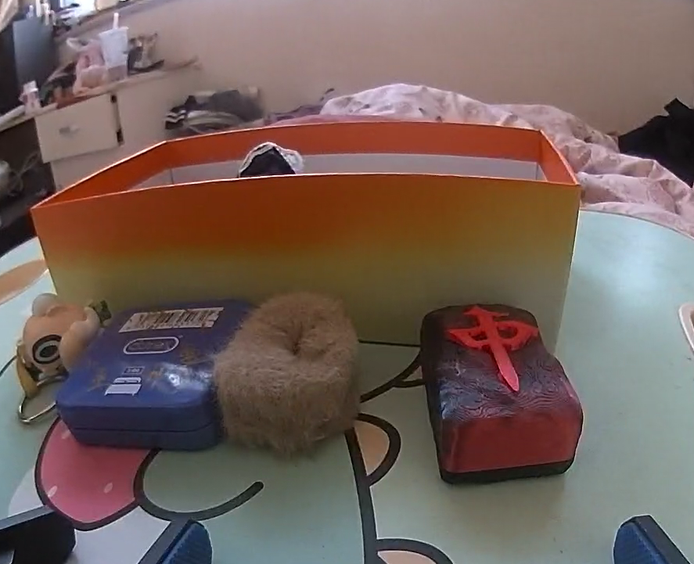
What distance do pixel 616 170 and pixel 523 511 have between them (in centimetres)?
66.0

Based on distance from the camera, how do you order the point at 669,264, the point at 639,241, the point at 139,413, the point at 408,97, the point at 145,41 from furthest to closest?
the point at 145,41 → the point at 408,97 → the point at 639,241 → the point at 669,264 → the point at 139,413

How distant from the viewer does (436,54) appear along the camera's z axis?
127.7 centimetres

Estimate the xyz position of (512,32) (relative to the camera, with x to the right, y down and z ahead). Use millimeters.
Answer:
(421, -724, 1175)

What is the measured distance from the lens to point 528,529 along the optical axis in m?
0.107

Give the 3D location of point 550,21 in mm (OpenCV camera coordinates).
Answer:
(515, -756, 1121)

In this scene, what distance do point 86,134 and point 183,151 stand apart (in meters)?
1.243

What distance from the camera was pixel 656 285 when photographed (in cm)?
22.3

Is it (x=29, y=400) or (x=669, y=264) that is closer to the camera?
(x=29, y=400)

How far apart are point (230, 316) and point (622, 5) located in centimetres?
138.8

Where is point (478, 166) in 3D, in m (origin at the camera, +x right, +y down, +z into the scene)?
(0.072, -0.068, 0.266)

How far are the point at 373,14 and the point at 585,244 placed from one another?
1283mm

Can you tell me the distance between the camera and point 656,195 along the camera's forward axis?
1.754ft

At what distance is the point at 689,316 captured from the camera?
193 millimetres

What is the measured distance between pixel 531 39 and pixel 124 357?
1358mm

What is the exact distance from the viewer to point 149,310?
0.628 feet

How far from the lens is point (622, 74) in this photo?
3.606ft

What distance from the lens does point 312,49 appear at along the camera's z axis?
4.555 feet

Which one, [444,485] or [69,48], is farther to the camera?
[69,48]

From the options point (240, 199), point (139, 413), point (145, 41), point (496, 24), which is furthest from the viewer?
point (145, 41)

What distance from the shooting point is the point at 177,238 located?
18.8cm

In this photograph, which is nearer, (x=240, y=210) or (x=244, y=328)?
(x=244, y=328)

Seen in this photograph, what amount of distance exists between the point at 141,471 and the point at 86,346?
7.2cm
